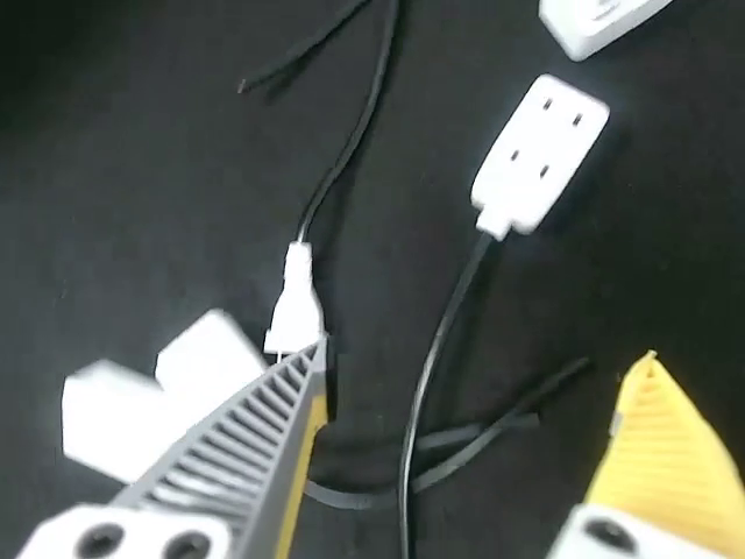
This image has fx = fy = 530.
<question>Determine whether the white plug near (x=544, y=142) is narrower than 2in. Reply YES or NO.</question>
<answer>YES.</answer>
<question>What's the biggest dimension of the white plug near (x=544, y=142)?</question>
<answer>Best guess, 2.3in.</answer>
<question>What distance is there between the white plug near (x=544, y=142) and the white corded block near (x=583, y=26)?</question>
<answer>approx 1.9in</answer>
